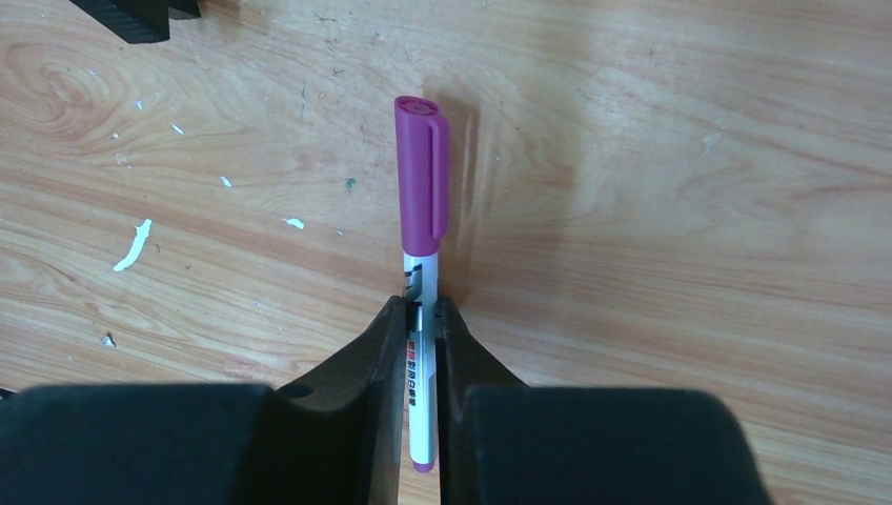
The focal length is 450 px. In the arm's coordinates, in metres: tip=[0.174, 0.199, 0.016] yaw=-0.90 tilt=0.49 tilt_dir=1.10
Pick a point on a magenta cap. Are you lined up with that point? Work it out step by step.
Magenta cap: at (422, 125)
Spot straight below the gripper: (426, 304)
Offset right in the image ≈ 0.006 m
Offset up in the image ≈ 0.062 m
Image right, in the arm's axes = (cos(yaw), sin(yaw)) = (cos(-0.90), sin(-0.90)) = (0.622, -0.783)
Image up, in the arm's axes = (-sin(yaw), cos(yaw)) = (0.783, 0.622)
Move = offset right * image right + offset up * image up = 0.006 * (0.622, -0.783) + 0.062 * (0.783, 0.622) = (0.052, 0.034) m
Goal = tip + move = (0.174, 0.199) + (0.052, 0.034) = (0.226, 0.233) m
Distance to move = sqrt(0.052^2 + 0.034^2) = 0.062 m
Lined up (within 0.02 m)? 0.062 >= 0.02, so no
